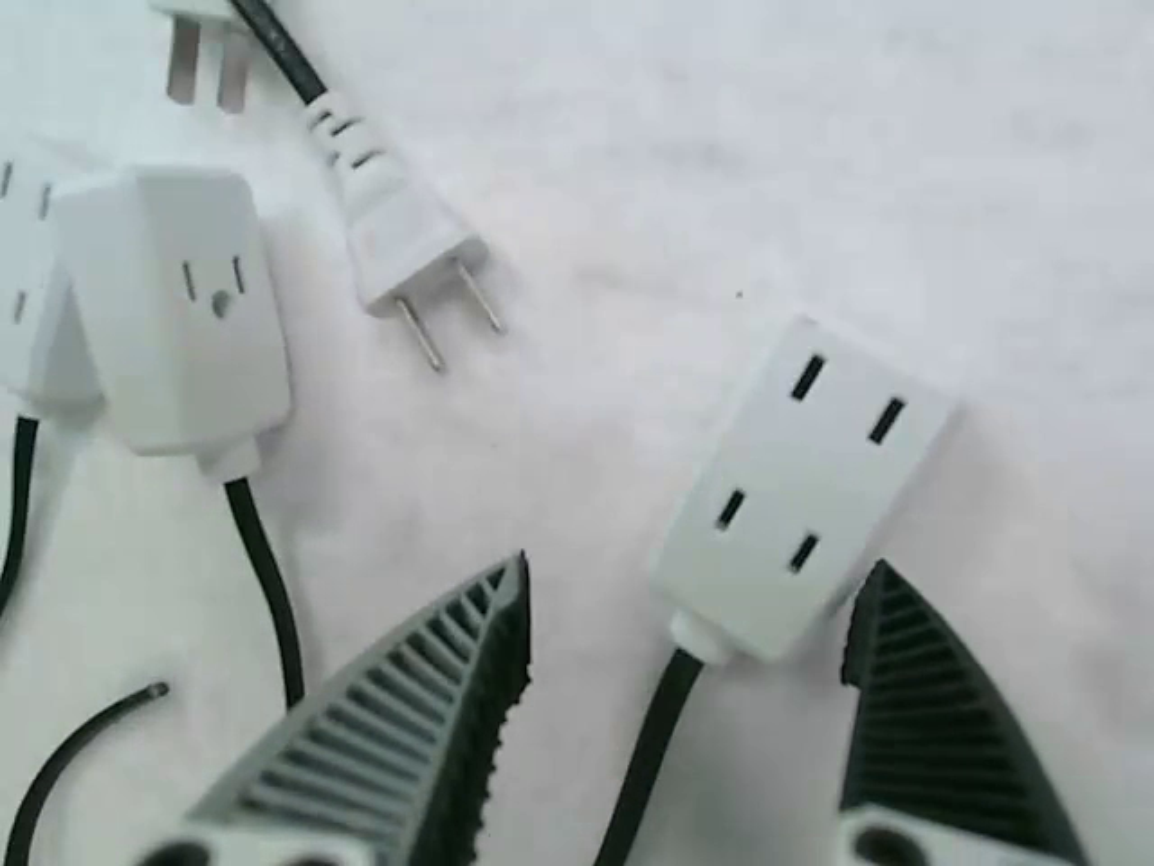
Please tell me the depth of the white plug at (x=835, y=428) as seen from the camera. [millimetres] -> 126
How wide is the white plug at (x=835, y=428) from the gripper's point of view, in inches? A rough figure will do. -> 1
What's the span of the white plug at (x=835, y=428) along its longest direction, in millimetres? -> 57
